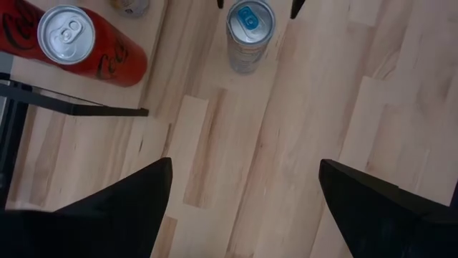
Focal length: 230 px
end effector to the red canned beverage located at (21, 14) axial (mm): 168
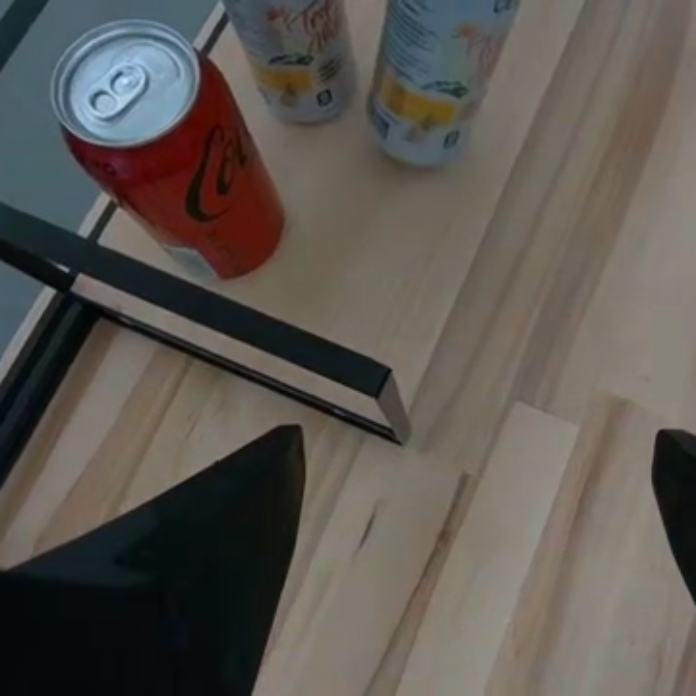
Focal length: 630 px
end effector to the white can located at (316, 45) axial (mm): 236
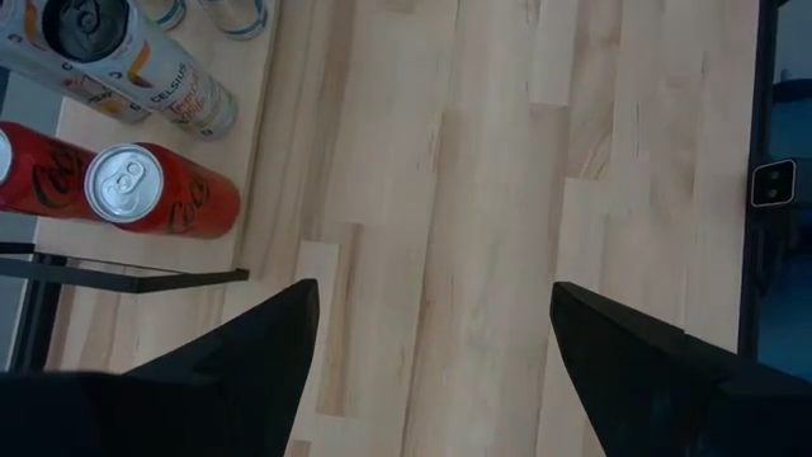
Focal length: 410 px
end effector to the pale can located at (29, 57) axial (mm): 208
